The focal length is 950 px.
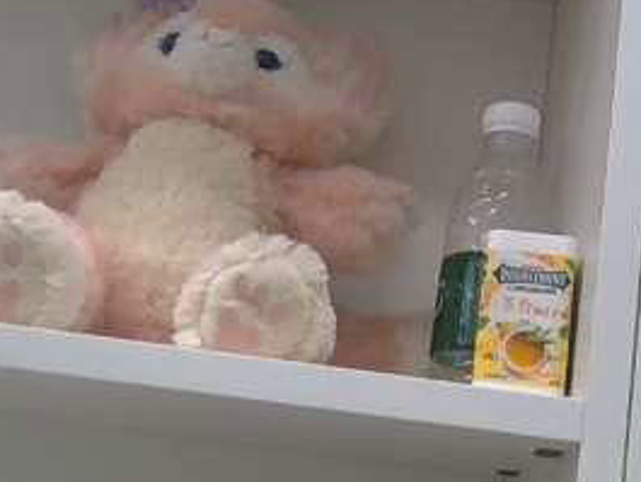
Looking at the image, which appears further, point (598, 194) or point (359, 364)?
point (359, 364)

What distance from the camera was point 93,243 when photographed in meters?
0.48

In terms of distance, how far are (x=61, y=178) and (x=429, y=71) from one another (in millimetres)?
276

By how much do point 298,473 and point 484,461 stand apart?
14.6cm

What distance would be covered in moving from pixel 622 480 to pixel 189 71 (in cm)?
32.9

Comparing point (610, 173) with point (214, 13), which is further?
point (214, 13)

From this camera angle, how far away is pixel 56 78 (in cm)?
69.5

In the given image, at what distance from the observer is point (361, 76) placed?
0.61 m

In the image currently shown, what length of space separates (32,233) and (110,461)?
0.24m

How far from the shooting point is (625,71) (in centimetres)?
42.0

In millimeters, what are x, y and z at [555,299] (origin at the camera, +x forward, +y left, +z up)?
(421, -106, -26)

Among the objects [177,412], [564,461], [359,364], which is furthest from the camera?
[359,364]

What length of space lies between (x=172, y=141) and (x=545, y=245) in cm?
22.1

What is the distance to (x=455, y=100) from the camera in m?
0.68

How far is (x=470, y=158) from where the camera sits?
664 mm

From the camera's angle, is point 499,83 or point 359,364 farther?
point 499,83

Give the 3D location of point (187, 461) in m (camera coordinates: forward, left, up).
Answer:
(0.612, 0.086, -0.143)

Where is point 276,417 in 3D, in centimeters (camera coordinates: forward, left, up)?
(43.3, 2.0, -8.1)

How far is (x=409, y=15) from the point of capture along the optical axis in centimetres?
69.9

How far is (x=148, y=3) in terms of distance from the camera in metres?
0.61

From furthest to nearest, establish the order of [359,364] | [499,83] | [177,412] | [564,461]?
1. [499,83]
2. [359,364]
3. [177,412]
4. [564,461]

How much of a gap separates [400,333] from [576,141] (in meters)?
0.15

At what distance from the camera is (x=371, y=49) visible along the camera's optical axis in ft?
2.04
